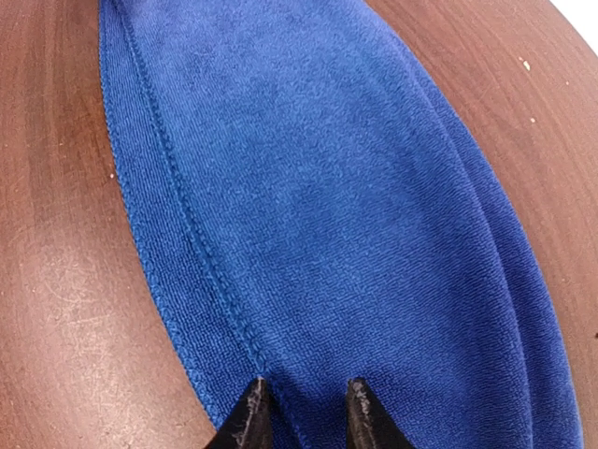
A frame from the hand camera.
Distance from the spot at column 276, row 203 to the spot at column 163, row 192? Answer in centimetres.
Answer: 4 cm
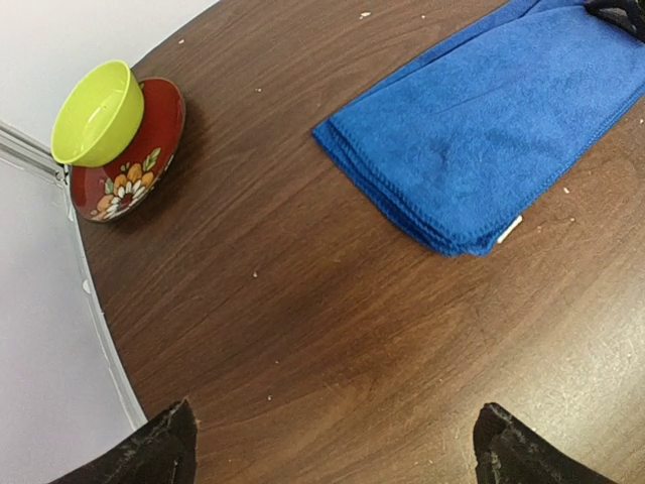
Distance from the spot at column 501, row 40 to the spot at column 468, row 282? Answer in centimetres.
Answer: 21 cm
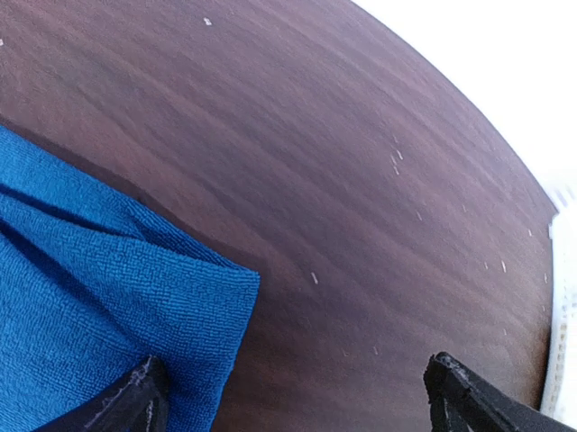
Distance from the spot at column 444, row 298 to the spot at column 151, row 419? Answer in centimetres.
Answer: 17 cm
